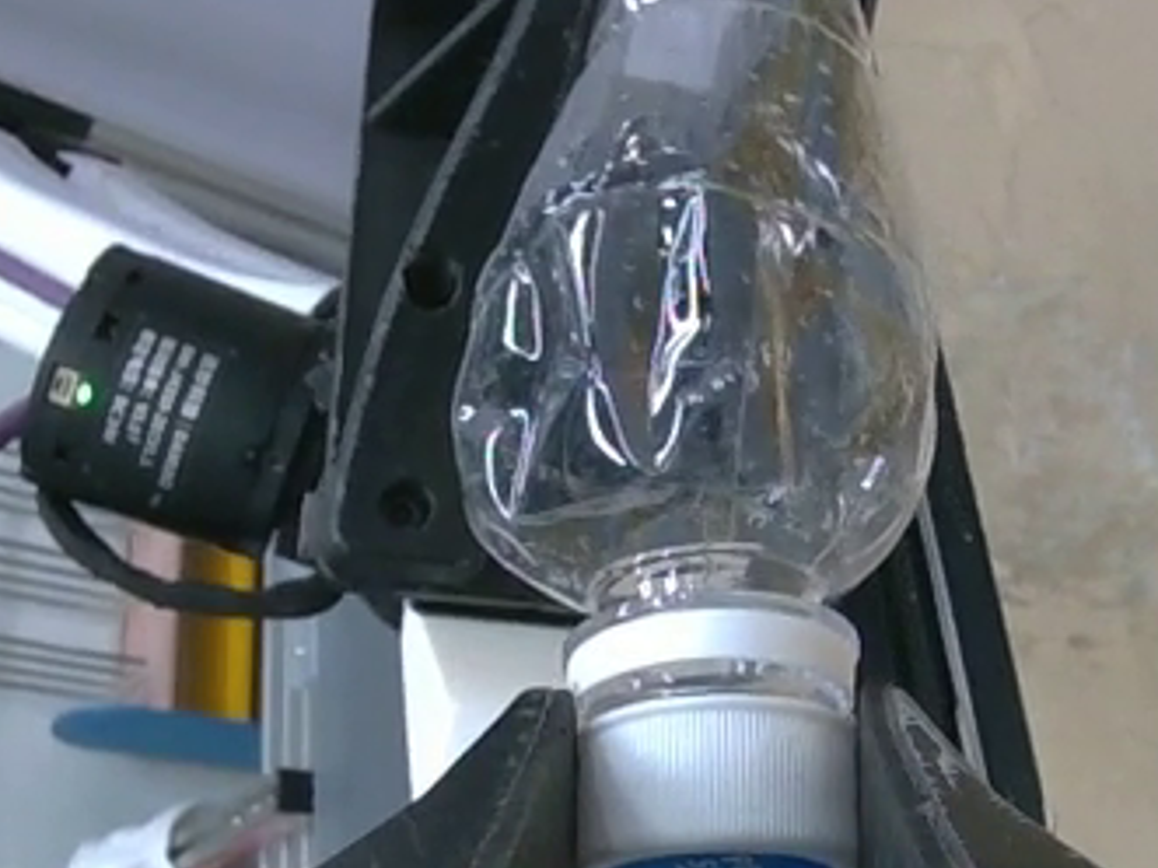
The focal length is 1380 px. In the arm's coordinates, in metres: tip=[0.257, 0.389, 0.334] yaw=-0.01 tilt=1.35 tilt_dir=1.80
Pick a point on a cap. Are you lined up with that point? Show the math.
Cap: at (718, 768)
Going straight down, the gripper lands at: (721, 701)
Offset right in the image ~ 0.013 m
Offset up in the image ~ -0.011 m
Image right, in the arm's axes = (cos(yaw), sin(yaw)) = (cos(-0.01), sin(-0.01)) = (1.000, -0.010)
Image up, in the arm's axes = (-sin(yaw), cos(yaw)) = (0.010, 1.000)
Move = offset right * image right + offset up * image up = 0.013 * (1.000, -0.010) + (-0.011) * (0.010, 1.000) = (0.013, -0.011) m
New position = tip + move = (0.257, 0.389) + (0.013, -0.011) = (0.270, 0.378) m
Distance to move = sqrt(0.013**2 + (-0.011)**2) = 0.017 m
Lined up (within 0.02 m)? 0.017 < 0.02, so yes
